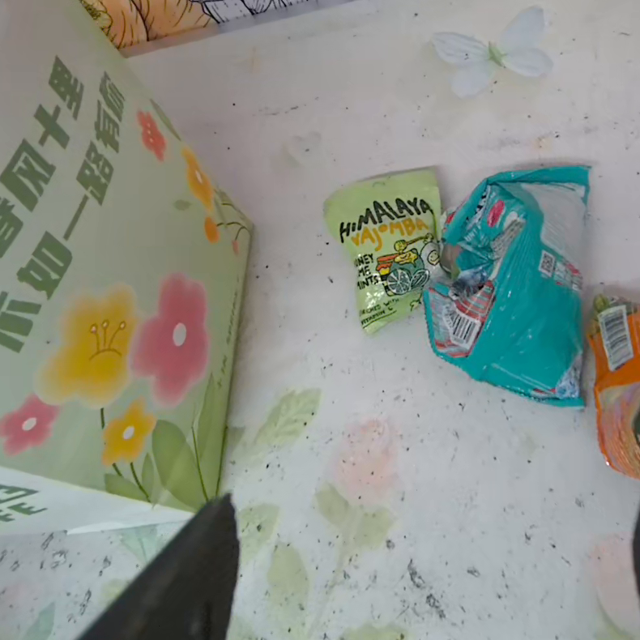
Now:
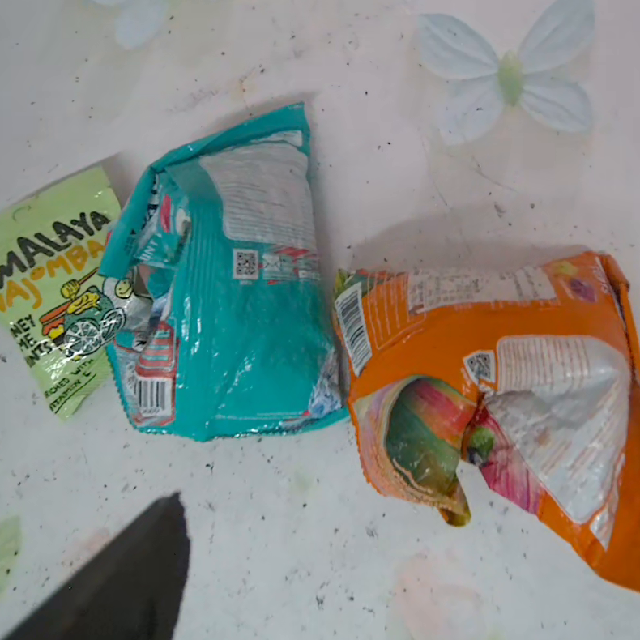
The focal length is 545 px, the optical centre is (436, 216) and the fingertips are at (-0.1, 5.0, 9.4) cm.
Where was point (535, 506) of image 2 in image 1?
out of view
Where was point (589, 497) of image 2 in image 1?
out of view
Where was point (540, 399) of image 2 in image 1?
out of view
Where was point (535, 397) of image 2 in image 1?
out of view
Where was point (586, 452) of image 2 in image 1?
out of view
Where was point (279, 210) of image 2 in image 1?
[569, 236]
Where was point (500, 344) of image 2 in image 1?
out of view
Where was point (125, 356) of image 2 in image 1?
[441, 300]
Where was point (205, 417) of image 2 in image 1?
[487, 361]
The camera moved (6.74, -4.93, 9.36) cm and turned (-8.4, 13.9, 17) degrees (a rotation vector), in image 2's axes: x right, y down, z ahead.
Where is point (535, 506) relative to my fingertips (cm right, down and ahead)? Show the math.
Same point in image 1: out of view, so can't triangulate
Depth: about 18.9 cm
Right of the camera: about 3.5 cm
Down from the camera: about 9.4 cm
From the fingertips = (right, down, depth) - fingertips = (3.5, 9.4, 18.9) - (-0.1, 5.0, 9.4) = (3.6, 4.4, 9.5) cm
Is that point where the fingertips would close? no
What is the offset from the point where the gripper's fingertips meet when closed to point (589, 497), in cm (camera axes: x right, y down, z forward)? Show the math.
Same point in image 1: out of view, so can't triangulate
Depth: about 18.0 cm
Right of the camera: about 5.1 cm
Down from the camera: about 8.7 cm
From the fingertips = (right, down, depth) - fingertips = (5.1, 8.7, 18.0) - (-0.1, 5.0, 9.4) = (5.2, 3.7, 8.6) cm
Is that point where the fingertips would close? no
